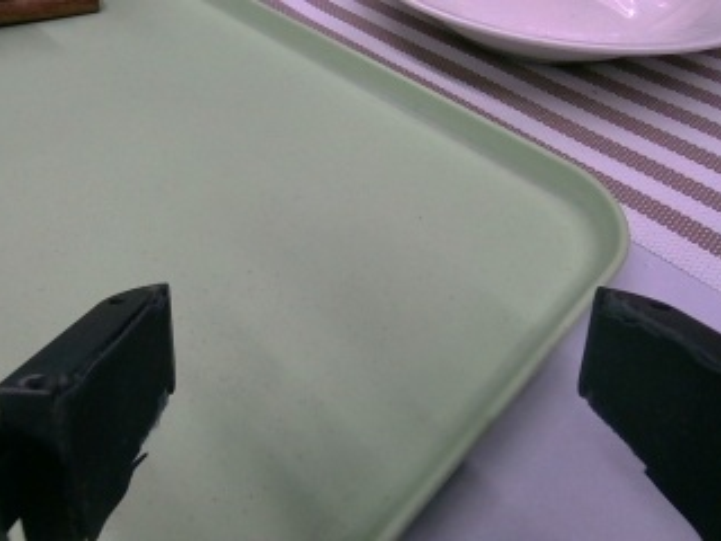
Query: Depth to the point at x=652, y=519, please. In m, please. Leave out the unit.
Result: 0.121
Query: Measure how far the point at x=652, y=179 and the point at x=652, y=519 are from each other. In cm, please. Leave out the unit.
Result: 13.1
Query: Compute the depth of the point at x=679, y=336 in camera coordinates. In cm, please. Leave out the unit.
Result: 7.6
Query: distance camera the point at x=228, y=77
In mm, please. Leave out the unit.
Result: 224
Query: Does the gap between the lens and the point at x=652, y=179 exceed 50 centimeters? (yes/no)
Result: No.
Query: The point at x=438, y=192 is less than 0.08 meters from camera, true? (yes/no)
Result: No.
